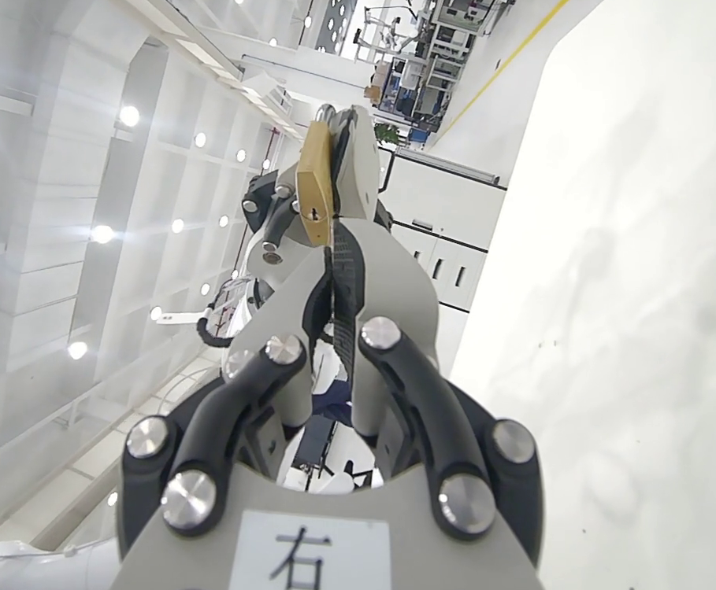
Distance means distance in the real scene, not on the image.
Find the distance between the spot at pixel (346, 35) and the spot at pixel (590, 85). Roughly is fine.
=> 6939 mm
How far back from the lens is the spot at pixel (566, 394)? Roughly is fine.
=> 300 mm
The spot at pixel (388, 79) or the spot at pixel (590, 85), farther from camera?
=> The spot at pixel (388, 79)
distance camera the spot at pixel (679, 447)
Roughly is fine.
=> 195 mm
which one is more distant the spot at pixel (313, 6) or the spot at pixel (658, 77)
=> The spot at pixel (313, 6)
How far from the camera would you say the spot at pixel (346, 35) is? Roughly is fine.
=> 5835 mm
